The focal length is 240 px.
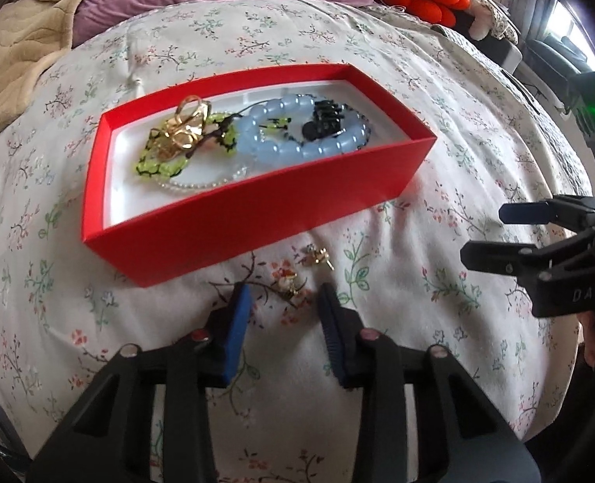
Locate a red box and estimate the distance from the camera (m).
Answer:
[253,215], 0.100 m

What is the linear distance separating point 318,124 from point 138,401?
0.150m

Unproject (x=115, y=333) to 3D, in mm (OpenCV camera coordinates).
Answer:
(-96, 51, 94)

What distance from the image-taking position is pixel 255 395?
100 millimetres

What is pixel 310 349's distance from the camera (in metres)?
0.113

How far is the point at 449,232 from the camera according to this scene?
5.92 inches

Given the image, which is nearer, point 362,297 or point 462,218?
point 362,297

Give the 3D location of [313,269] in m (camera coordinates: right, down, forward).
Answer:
(0.009, 0.015, 0.130)

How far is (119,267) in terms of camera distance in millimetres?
85

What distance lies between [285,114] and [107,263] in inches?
5.38

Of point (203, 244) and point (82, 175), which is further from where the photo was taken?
point (82, 175)

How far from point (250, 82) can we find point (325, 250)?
117 mm

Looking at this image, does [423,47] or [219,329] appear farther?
[423,47]

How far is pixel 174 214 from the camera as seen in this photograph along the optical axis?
7.6cm

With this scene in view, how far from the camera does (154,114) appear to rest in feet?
0.367

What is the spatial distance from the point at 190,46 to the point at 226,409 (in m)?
0.356

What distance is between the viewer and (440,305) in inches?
5.16

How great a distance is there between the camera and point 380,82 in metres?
0.230
